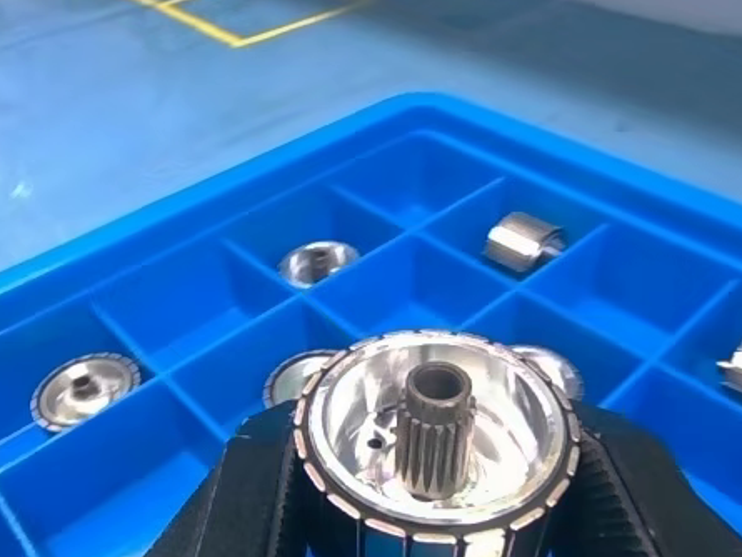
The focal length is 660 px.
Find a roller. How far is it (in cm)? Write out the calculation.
Location: (437, 476)
Opposite edges: (309, 477), (569, 477)
Span in pixels = 569 − 309 = 260 px
True span ≈ 3.0 cm
Depth = focal length × true span / span in pixels = 660 × 3.0 / 260 = 7.6 cm
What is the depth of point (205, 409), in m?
0.211
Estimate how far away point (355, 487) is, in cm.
7.6
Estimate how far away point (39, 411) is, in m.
0.207
